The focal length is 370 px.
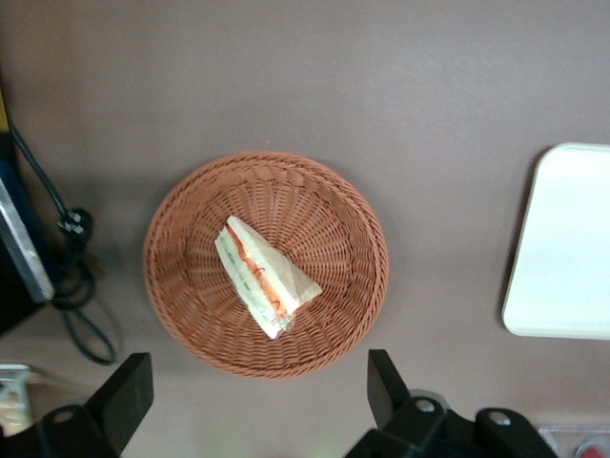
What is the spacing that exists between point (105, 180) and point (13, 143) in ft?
0.36

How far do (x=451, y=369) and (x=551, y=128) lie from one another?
0.36 m

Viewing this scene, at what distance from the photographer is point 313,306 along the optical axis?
0.50 metres

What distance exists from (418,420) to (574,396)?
2.088ft

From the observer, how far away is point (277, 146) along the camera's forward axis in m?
0.45

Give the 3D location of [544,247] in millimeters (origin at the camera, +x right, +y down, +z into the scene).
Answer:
(318, 18, 493)

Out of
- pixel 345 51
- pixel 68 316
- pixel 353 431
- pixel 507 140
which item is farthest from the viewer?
pixel 353 431

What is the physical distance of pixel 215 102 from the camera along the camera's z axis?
1.427ft

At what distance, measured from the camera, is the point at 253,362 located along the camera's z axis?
19.14 inches

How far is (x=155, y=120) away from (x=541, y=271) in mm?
539

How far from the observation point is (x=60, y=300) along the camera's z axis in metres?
0.49

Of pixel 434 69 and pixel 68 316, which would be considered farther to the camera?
pixel 68 316

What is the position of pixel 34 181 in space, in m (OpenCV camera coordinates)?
(-0.338, -0.065, 0.455)

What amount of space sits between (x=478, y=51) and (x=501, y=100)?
0.211 feet

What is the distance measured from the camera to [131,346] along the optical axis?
528 mm

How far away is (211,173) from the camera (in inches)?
15.97

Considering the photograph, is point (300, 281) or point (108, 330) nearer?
point (300, 281)

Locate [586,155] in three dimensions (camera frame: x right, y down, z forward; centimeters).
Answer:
(34.9, -9.9, 46.0)

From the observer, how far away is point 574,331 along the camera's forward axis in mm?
532

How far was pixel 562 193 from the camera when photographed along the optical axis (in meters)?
0.47

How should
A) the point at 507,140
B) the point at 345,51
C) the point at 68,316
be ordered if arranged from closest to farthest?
the point at 345,51 < the point at 507,140 < the point at 68,316

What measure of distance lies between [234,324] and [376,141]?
0.30 metres

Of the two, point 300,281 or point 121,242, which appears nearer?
point 300,281
